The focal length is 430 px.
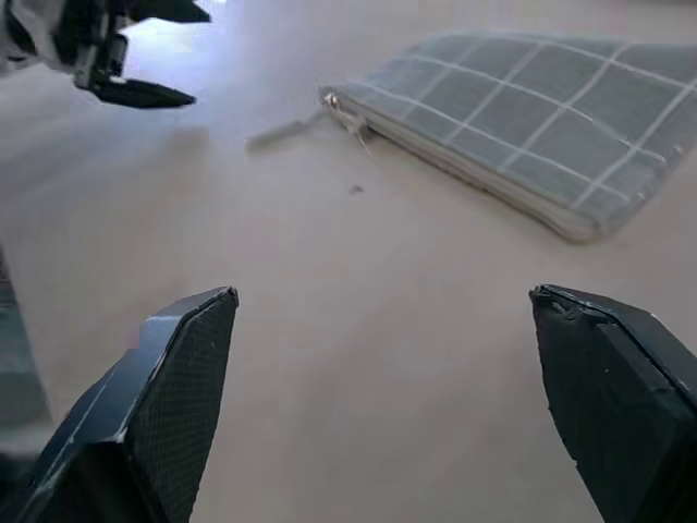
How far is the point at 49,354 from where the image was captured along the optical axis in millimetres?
200

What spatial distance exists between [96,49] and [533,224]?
1.030 feet

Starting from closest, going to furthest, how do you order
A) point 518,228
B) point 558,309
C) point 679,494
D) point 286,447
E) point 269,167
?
1. point 679,494
2. point 558,309
3. point 286,447
4. point 518,228
5. point 269,167

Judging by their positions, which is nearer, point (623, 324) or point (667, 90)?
point (623, 324)

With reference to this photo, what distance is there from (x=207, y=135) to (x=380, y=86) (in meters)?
0.131

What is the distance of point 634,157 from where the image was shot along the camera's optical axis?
189mm

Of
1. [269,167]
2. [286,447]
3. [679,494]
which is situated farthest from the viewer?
[269,167]

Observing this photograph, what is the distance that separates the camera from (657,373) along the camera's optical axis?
63 millimetres

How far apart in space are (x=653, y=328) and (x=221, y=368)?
0.081 m

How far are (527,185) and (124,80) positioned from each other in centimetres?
30.4

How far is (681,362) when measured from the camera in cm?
6.3

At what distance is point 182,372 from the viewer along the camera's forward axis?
0.233ft

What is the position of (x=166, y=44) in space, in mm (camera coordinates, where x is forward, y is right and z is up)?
(500, -207, 256)

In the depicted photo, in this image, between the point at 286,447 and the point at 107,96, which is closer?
the point at 286,447

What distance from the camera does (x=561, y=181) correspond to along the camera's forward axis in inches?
7.48

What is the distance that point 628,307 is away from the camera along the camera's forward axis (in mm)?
76

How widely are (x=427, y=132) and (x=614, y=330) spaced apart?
0.611 feet

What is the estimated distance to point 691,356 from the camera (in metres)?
0.064

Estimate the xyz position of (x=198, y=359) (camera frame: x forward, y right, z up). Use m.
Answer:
(0.078, -0.026, -0.018)

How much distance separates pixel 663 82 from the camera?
196 millimetres

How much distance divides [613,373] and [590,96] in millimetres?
187

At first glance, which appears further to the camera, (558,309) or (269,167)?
(269,167)

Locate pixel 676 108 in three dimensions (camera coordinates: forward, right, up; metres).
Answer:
(0.190, 0.150, 0.069)
